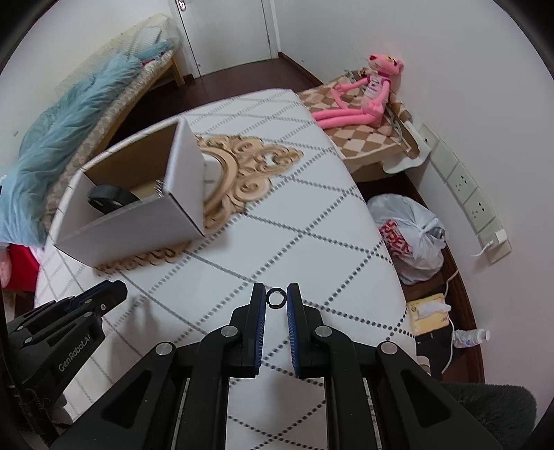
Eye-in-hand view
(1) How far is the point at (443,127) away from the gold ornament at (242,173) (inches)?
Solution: 22.3 inches
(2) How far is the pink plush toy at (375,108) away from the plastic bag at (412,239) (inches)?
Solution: 14.6 inches
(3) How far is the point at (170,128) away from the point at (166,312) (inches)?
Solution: 7.7 inches
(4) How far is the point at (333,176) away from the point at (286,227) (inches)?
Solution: 3.1 inches
